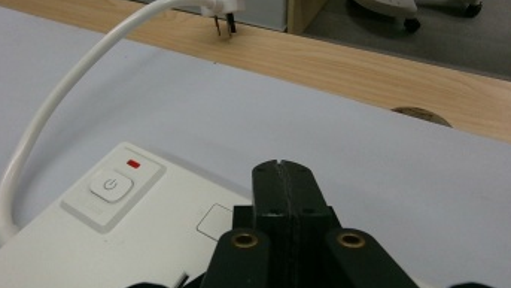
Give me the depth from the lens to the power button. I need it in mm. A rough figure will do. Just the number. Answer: 137
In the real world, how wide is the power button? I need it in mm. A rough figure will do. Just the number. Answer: 12
